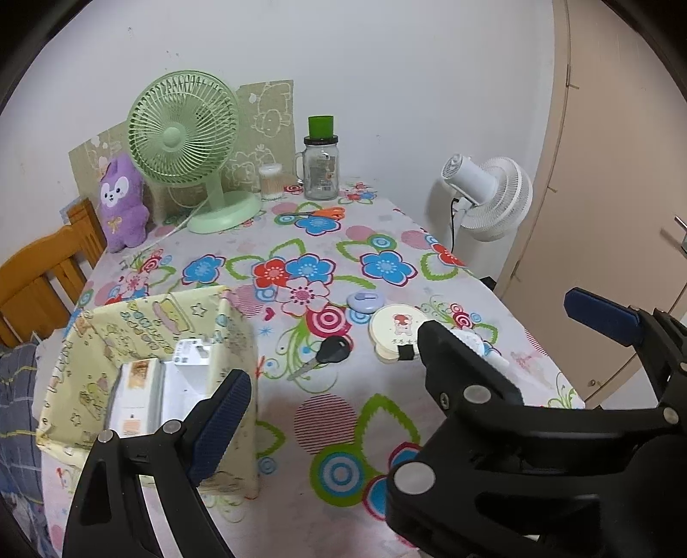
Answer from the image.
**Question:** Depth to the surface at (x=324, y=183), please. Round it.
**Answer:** 53 centimeters

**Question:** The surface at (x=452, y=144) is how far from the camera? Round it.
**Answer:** 72 centimeters

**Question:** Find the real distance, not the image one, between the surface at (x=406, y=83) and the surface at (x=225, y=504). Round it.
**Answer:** 90 centimeters

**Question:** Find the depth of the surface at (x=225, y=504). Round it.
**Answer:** 16 centimeters

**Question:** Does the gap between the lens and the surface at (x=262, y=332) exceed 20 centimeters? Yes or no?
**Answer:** yes

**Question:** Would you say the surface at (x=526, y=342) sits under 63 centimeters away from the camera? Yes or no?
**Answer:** yes

